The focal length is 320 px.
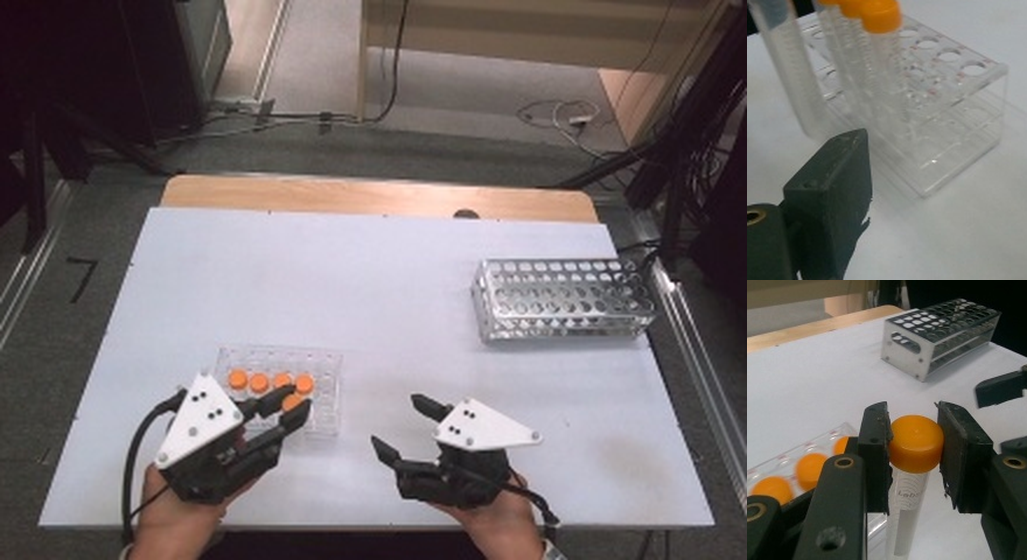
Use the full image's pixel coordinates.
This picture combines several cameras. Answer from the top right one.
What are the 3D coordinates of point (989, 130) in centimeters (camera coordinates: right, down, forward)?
(8.6, -0.8, 25.5)

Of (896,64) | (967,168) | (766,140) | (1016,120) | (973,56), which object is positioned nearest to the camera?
(896,64)

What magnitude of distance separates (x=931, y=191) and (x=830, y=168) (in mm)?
155

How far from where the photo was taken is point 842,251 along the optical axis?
0.080m

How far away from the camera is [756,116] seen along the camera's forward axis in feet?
1.061

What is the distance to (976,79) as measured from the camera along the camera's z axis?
0.636 feet

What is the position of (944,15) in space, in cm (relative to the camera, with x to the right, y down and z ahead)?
(7.6, -16.3, 41.3)

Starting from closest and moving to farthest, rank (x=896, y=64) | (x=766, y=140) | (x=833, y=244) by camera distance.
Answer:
1. (x=833, y=244)
2. (x=896, y=64)
3. (x=766, y=140)

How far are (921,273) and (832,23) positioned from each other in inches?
6.43

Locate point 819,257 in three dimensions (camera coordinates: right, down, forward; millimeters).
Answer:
(-15, 27, 76)

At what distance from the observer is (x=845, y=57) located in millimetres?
222

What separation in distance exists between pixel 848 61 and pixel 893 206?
0.103 meters

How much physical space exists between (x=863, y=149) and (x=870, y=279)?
0.414 feet

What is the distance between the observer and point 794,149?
0.931 ft

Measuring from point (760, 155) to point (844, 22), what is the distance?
14.1 cm

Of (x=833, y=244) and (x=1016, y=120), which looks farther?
(x=1016, y=120)

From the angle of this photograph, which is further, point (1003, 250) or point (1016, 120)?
point (1016, 120)

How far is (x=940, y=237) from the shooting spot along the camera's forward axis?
0.662 ft

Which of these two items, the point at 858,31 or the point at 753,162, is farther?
the point at 753,162

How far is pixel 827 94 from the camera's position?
0.320 metres

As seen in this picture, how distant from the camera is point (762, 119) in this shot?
1.045 feet

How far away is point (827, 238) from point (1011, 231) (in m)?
0.156

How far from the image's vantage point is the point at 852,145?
92 millimetres
